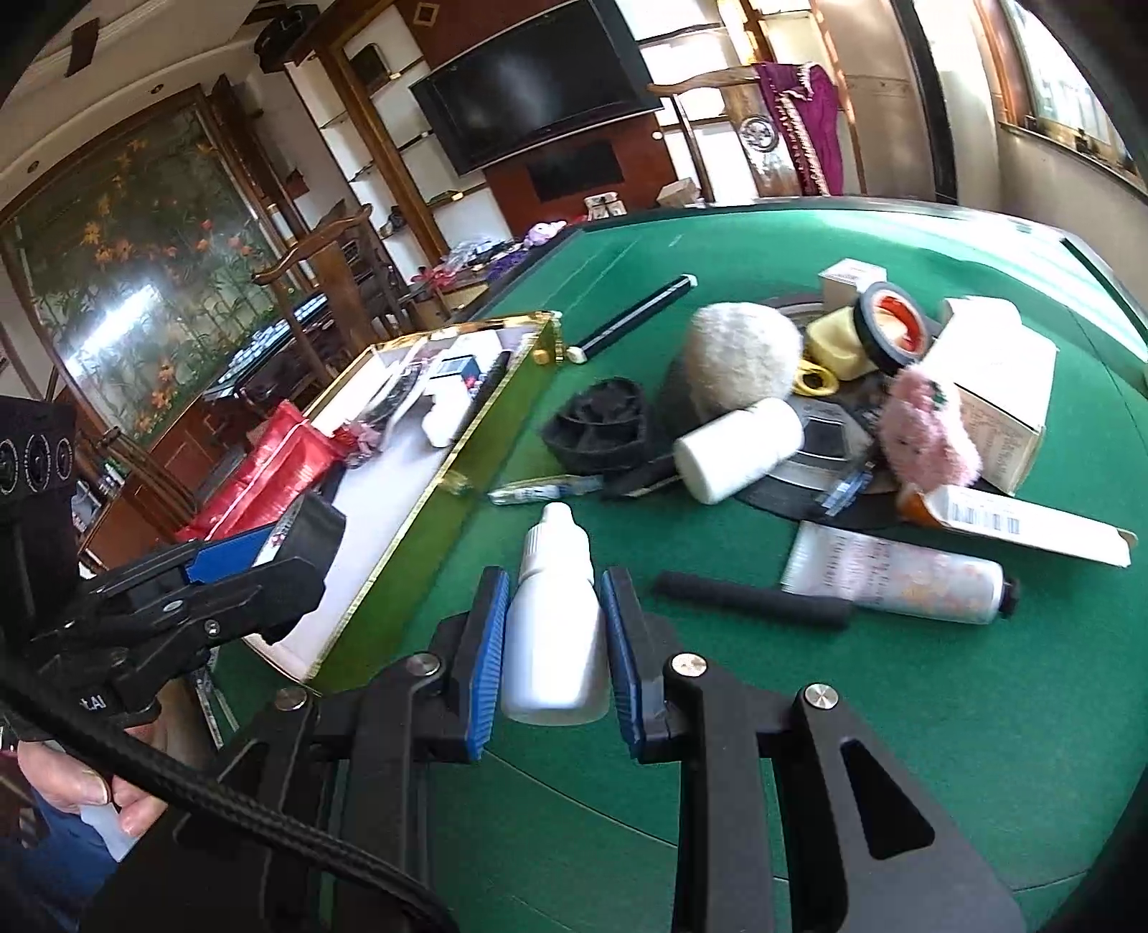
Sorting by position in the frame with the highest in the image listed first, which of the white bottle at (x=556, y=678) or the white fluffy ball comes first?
the white fluffy ball
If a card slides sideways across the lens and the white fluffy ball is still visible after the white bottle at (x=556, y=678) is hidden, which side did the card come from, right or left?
left
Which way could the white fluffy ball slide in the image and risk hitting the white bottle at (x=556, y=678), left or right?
left
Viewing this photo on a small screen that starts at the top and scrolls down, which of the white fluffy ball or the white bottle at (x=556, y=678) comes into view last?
the white bottle
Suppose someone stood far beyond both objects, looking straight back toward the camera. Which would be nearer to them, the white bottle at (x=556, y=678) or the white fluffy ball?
the white fluffy ball
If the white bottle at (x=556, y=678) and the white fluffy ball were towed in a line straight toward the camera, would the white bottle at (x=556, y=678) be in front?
yes
